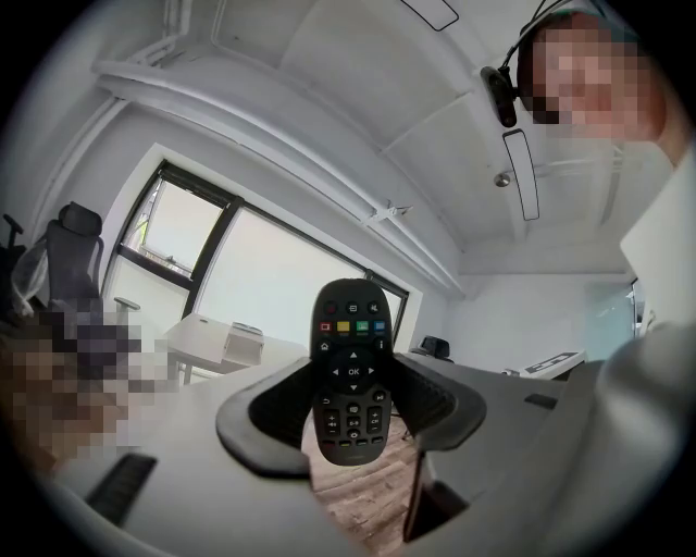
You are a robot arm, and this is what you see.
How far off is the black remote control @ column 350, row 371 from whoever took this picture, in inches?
~3.4in.

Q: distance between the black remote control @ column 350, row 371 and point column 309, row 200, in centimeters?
~154.3cm.

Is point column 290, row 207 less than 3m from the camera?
Yep.

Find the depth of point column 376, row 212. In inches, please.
~50.6in.

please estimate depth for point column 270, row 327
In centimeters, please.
~151.6cm.

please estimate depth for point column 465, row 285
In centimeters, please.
~278.4cm.

